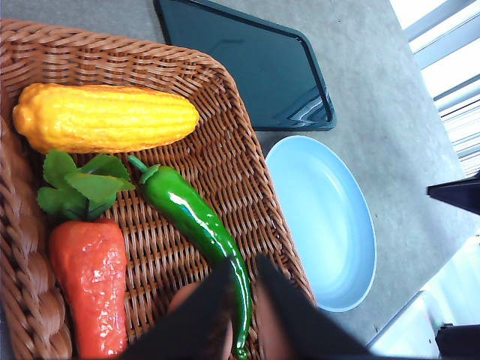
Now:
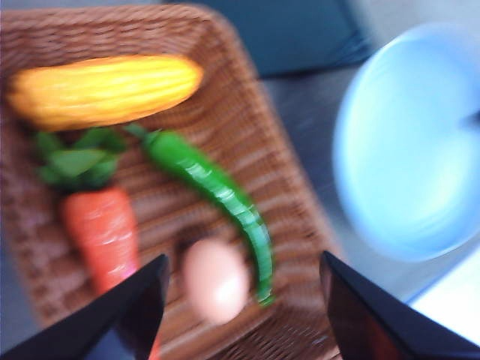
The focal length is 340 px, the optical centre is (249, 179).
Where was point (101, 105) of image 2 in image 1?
[110, 132]
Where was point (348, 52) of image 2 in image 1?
[317, 118]
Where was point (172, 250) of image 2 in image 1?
[153, 293]
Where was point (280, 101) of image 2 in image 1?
hidden
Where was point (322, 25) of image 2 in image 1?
[297, 91]
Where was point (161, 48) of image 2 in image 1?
[166, 85]
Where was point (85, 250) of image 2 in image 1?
[72, 287]
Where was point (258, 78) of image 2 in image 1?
hidden
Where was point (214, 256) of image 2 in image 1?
hidden
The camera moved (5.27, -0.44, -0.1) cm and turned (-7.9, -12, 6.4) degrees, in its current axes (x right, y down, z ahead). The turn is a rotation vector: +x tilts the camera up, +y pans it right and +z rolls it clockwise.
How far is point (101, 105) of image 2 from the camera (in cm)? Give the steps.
Same point in image 1: (110, 132)
Lens distortion: small
With the camera's turn undone = (110, 132) rotated by (7.9, 12, -6.4) degrees = (179, 99)
Disparity in x = 179 - 101 = 78 px
Pixels from centre = 179 - 249 = -70 px
Depth = (focal length · move right - pixels from centre · move ahead) / disparity = (340 · 5.27 - (-70) · (-0.1)) / 78 = (1791.8 - 7) / 78 = 1784.8 / 78 = 22.9 cm
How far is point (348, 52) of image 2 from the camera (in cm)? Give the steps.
Same point in image 1: (317, 118)
Lens distortion: small
With the camera's turn undone = (317, 118) rotated by (7.9, 12, -6.4) degrees = (389, 50)
Disparity in x = 389 - 348 = 41 px
Pixels from centre = 389 - 249 = 140 px
Depth = (focal length · move right - pixels from centre · move ahead) / disparity = (340 · 5.27 - 140 · (-0.1)) / 41 = (1791.8 - (-14)) / 41 = 1805.8 / 41 = 44.0 cm
